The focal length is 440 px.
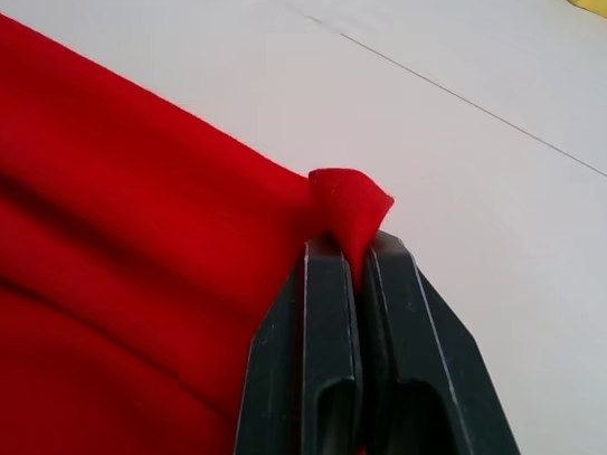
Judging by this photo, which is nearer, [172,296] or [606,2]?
[172,296]

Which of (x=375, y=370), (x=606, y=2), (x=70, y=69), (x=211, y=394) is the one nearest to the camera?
(x=375, y=370)

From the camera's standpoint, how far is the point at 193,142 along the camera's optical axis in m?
0.11

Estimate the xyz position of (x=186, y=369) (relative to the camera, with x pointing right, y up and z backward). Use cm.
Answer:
(-2.3, -2.8, -8.8)

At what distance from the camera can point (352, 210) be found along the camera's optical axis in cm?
8.3

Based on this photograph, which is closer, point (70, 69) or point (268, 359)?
point (268, 359)

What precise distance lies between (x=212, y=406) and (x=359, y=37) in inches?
9.40

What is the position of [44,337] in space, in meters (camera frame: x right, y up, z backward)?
(-0.054, -0.023, -0.093)

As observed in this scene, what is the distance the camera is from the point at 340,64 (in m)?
0.23

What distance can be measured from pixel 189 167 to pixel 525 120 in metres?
0.20

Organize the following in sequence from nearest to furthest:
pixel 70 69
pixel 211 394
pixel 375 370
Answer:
pixel 375 370 → pixel 211 394 → pixel 70 69

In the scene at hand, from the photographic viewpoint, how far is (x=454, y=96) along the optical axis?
0.23 meters

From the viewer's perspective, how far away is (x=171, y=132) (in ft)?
0.38

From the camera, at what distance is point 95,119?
116 millimetres

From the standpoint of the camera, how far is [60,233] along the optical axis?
0.10m

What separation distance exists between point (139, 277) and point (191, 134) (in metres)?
0.04

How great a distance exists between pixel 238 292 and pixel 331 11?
0.25 metres

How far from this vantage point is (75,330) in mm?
94

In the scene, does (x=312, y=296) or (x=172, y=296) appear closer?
(x=312, y=296)

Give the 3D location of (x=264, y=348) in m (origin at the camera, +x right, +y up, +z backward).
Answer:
(-0.005, -0.017, -0.062)

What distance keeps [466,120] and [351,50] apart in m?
0.08

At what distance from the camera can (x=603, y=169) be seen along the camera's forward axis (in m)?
0.21
